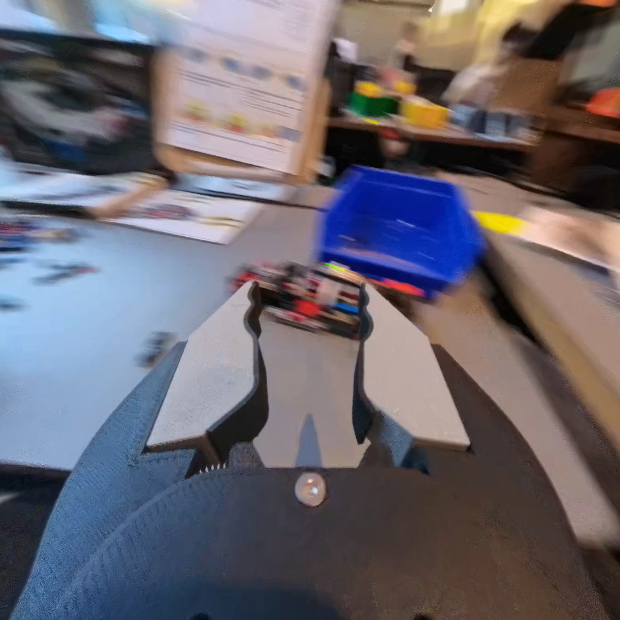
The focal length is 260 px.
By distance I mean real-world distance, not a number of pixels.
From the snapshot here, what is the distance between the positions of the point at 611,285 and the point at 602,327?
11.7 centimetres

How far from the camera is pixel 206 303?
14.10 inches

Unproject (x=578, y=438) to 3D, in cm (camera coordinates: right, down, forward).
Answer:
(26.7, 12.8, 25.9)

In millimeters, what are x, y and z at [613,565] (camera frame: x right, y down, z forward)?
(240, 202, 206)

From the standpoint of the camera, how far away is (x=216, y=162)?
574mm

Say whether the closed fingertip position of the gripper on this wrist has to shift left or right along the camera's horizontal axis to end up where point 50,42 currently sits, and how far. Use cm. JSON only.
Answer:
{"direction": "left", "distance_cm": 52.1}

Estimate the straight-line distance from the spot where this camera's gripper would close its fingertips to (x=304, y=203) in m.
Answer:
0.559

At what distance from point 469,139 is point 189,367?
194.6cm

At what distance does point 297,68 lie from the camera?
0.539 metres

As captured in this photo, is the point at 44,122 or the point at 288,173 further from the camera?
the point at 44,122

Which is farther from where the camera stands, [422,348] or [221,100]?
[221,100]

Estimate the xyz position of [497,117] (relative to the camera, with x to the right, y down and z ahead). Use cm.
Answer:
(109.2, -112.6, 151.8)

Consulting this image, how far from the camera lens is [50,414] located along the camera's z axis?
236 millimetres

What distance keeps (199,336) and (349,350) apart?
0.243 m

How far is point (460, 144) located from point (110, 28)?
5482 mm

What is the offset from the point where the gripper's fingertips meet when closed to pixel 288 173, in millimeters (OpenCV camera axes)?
(-47, -288, 422)

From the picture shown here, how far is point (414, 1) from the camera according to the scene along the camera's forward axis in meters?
4.141

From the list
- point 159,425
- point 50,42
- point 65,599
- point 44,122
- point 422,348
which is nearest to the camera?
point 65,599

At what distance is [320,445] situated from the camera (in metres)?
0.235

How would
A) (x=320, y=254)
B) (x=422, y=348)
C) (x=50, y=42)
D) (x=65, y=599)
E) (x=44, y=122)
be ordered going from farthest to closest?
(x=44, y=122) > (x=50, y=42) > (x=320, y=254) > (x=422, y=348) > (x=65, y=599)

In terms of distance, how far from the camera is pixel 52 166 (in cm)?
69.1

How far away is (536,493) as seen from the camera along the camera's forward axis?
0.174 feet

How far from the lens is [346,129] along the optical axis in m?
1.693

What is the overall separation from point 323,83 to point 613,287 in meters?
0.612

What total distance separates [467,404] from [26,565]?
286 mm

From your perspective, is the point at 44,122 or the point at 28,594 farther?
the point at 44,122

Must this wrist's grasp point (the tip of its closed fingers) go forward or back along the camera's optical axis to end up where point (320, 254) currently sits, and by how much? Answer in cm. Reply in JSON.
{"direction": "forward", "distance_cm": 24.0}
